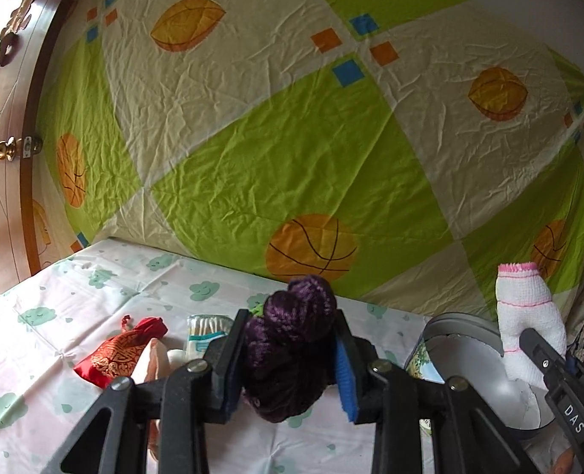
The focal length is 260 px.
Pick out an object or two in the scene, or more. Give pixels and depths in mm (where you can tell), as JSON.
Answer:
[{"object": "cloud-print sheet", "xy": [63, 301]}, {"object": "red embroidered pouch", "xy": [123, 352], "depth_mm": 197}, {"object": "tin", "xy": [463, 344], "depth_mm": 359}, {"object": "white cloth", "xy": [527, 314]}, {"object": "dark purple yarn skein", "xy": [293, 344], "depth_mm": 92}]

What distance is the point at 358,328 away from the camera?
39.2 centimetres

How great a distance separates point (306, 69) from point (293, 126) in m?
0.095

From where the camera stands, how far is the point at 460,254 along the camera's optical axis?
0.416 meters

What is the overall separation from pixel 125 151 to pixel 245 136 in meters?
0.237

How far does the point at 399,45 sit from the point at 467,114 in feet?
0.507

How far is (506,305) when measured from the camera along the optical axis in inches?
5.71

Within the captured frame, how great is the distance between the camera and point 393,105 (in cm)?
33.5

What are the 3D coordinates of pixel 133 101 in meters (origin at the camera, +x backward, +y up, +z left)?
(-0.362, 0.252, 0.285)

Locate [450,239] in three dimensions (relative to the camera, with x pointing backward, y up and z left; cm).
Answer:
(-39.7, 0.0, -27.8)

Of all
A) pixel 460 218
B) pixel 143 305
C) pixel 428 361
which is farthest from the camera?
pixel 460 218

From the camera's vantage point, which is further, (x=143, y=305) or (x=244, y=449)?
(x=143, y=305)

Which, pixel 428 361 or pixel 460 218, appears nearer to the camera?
pixel 428 361

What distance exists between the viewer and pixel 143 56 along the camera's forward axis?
334 millimetres

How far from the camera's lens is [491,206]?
361 millimetres

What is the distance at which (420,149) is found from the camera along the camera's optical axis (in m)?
0.350

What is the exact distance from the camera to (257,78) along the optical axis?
342mm

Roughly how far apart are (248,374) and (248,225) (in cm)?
34.6
